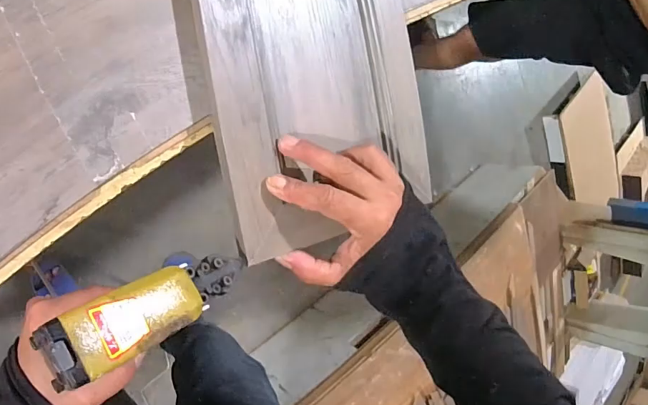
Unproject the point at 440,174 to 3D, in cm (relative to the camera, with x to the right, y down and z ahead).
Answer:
(48.0, -12.0, 177.3)

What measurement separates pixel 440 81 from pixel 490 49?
2.075 feet

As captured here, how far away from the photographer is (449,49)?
1.145m

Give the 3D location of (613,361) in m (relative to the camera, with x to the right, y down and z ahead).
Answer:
(2.298, 1.181, 2.744)

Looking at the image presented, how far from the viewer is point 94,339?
0.199 meters

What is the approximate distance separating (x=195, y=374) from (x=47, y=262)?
0.551 metres

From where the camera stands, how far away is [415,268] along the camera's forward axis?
341mm

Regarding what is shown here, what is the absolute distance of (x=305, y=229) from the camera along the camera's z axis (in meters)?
0.330

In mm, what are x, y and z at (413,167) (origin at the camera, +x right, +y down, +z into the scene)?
(82, -33, 399)

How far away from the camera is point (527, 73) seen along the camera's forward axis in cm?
206.2

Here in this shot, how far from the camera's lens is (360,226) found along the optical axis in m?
0.312

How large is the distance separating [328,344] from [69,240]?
743 mm

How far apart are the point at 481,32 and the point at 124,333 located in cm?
111.2

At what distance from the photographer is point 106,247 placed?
0.959 metres

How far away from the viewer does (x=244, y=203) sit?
0.304m

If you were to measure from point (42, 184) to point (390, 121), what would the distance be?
0.283m

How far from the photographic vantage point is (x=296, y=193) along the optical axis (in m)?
0.310
